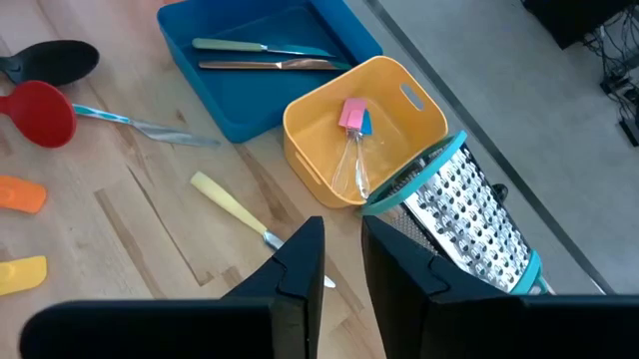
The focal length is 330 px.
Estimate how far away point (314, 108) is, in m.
0.44
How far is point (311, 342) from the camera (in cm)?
6.9
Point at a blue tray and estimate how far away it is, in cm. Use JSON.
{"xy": [247, 96], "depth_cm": 45.6}
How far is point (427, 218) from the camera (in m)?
0.35
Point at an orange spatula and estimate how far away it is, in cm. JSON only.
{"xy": [23, 194], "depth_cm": 33.7}
